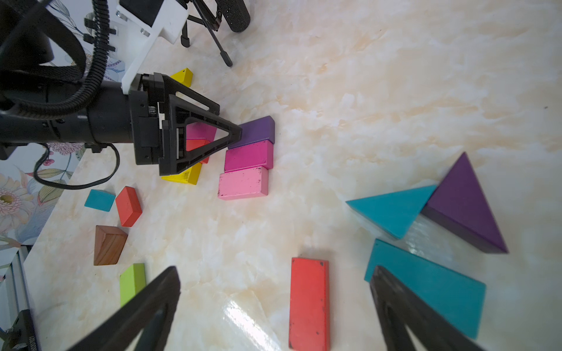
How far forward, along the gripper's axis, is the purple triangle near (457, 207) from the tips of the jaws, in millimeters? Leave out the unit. 36
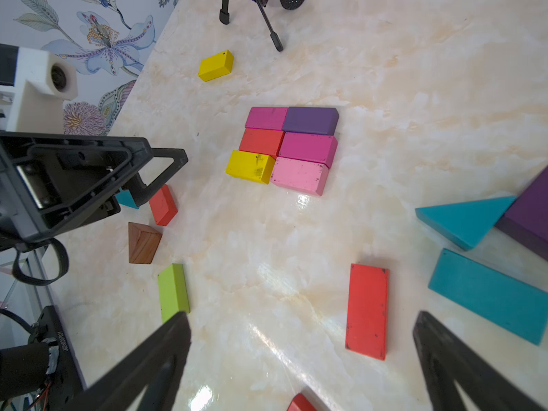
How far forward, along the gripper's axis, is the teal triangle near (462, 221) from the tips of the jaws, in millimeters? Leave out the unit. 69
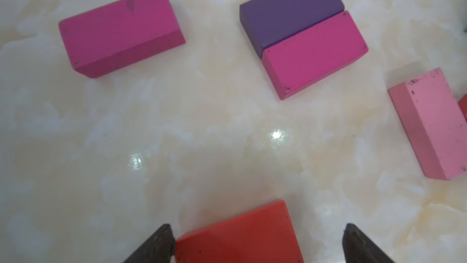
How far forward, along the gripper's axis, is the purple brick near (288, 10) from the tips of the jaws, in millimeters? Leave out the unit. 73
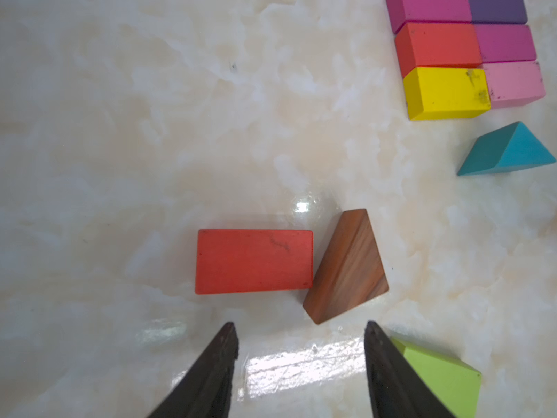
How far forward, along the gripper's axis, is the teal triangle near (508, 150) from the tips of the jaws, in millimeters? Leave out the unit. 87
